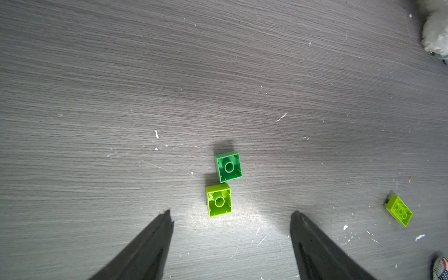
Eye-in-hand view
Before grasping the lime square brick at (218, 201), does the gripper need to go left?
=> Yes
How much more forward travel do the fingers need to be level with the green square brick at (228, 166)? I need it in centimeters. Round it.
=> ~11 centimeters
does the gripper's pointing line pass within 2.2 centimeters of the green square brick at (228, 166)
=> No
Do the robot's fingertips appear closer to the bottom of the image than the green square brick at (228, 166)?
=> Yes
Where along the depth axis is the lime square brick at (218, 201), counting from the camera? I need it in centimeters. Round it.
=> ~21 centimeters
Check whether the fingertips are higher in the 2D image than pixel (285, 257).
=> Yes
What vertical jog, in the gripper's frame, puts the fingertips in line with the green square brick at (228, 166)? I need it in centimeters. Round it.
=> Down: 5 centimeters
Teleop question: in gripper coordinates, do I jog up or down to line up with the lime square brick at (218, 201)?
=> Down
